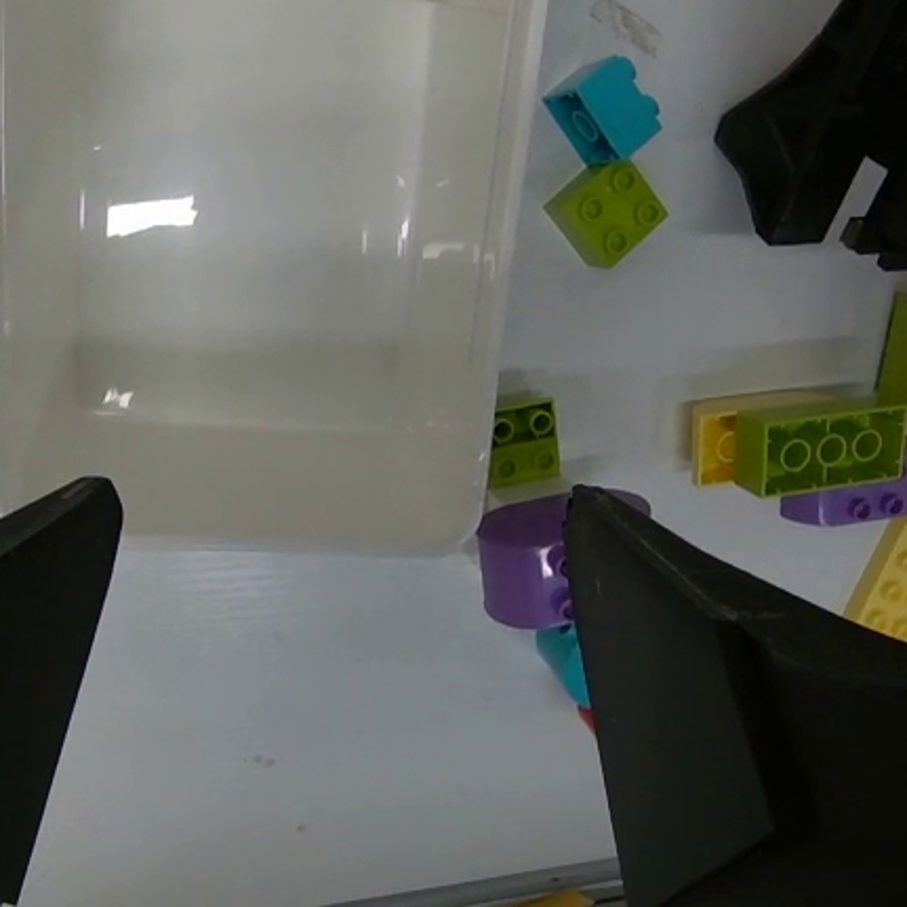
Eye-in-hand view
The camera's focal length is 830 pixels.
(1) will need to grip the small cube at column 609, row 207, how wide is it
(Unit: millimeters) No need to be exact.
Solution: 35 millimeters
